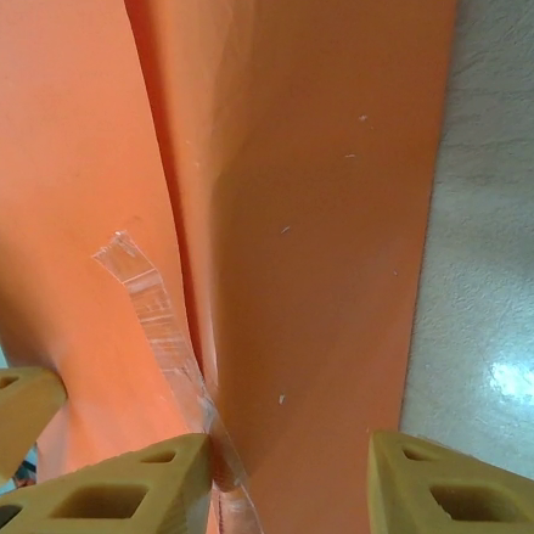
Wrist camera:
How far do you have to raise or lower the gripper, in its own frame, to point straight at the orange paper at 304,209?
Shift 4.5 cm up.
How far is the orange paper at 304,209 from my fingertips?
I estimate 4.7 cm.
